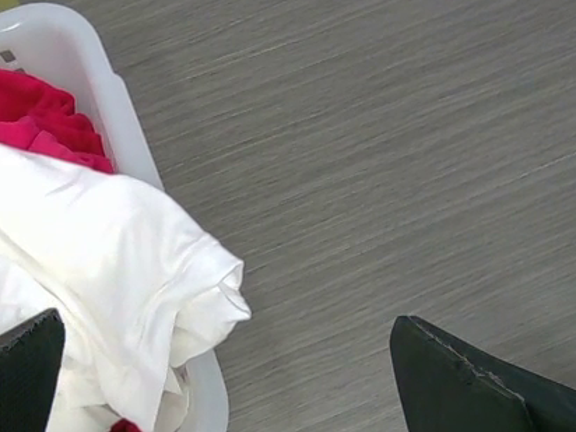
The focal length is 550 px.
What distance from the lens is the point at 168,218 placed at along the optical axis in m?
0.248

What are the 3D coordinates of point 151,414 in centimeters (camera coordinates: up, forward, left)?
(-8.7, 23.2, 6.0)

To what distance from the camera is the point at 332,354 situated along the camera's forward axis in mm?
343

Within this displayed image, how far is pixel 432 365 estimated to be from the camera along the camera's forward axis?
0.122 metres

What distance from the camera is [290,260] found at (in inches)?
14.21

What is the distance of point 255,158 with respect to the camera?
383 millimetres

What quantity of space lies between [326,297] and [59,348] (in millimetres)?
229

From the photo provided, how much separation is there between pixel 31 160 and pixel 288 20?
9.35 inches

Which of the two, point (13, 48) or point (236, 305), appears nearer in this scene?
point (236, 305)

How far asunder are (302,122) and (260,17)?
9.1 cm

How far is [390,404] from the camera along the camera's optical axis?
1.095 feet

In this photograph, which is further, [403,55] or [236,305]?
[403,55]

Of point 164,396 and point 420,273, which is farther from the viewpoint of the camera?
point 420,273

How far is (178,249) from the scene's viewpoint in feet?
0.797

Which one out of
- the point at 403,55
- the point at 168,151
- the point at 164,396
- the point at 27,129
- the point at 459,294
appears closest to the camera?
the point at 164,396

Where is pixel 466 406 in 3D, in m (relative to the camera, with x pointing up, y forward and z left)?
(-0.036, 0.105, -0.034)

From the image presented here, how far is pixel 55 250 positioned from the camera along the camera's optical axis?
0.237 meters

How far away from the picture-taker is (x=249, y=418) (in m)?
0.329

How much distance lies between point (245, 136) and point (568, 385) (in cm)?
26.1

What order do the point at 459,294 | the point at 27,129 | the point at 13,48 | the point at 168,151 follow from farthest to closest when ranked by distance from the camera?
1. the point at 168,151
2. the point at 459,294
3. the point at 13,48
4. the point at 27,129

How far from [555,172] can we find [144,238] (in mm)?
284

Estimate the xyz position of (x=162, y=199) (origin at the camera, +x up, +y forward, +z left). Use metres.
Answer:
(0.008, 0.251, 0.058)

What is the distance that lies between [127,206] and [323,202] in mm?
163
